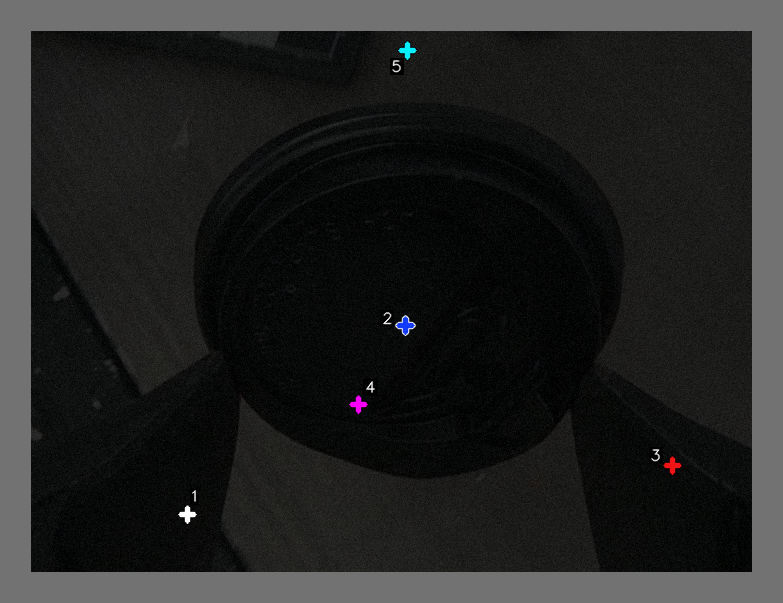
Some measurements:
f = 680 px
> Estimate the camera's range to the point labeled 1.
Looks like 0.115 metres.
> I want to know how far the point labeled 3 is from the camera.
Approximately 0.089 metres.
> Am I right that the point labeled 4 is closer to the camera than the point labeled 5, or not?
yes
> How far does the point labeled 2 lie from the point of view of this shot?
Maybe 0.134 metres.
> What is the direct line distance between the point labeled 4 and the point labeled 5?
I'd say 0.327 metres.
